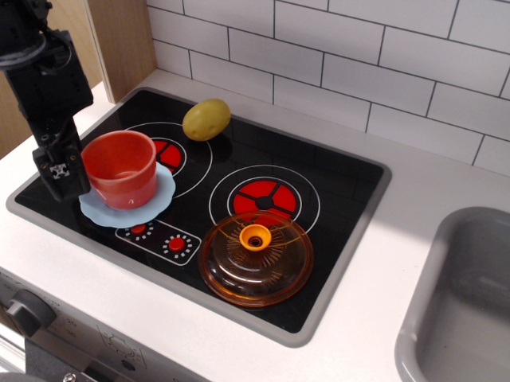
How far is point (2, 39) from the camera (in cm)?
30.0
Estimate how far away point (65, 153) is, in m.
0.33
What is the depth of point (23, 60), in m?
0.30
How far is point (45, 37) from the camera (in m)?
0.32
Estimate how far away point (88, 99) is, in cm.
34.4
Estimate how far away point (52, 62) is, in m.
0.32
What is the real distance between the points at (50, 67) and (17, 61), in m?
0.02
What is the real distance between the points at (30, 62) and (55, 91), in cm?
2.8
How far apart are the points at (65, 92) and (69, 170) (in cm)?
5.4
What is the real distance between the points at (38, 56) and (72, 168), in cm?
7.8
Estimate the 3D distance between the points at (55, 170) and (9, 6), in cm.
10.5
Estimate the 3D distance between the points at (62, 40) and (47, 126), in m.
0.06
